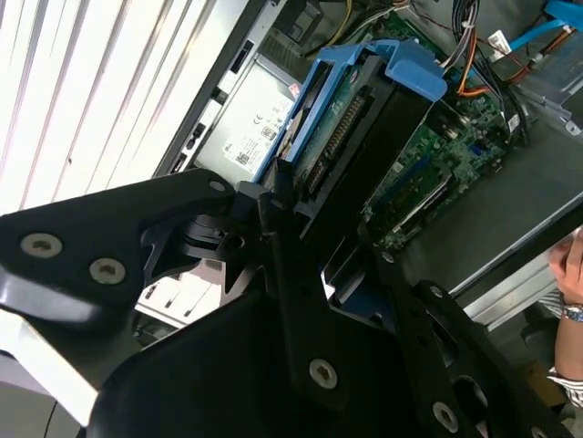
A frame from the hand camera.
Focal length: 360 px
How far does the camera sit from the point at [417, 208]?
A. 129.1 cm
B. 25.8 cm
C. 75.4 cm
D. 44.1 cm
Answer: D
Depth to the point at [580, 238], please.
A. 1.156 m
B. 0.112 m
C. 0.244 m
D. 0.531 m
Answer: D
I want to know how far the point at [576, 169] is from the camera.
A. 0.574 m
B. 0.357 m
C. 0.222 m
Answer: B
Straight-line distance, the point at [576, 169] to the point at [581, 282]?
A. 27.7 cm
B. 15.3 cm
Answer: A
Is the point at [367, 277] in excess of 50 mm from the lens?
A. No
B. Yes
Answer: B
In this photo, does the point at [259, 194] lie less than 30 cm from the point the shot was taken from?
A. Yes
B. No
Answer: A
